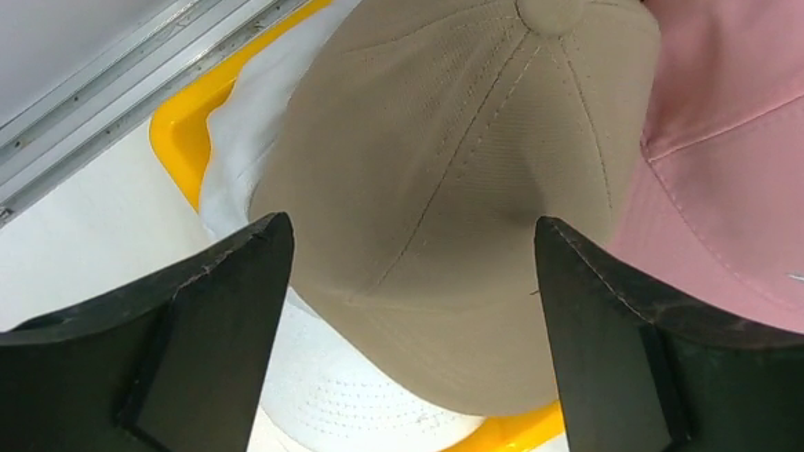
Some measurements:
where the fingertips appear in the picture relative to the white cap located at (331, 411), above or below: above
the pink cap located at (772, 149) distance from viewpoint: 18 centimetres
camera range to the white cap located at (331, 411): 27 centimetres
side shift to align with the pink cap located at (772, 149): 12 centimetres to the right
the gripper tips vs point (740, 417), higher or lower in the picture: higher
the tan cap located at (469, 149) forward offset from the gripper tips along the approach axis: 3 centimetres
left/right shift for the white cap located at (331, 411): 4 centimetres to the left
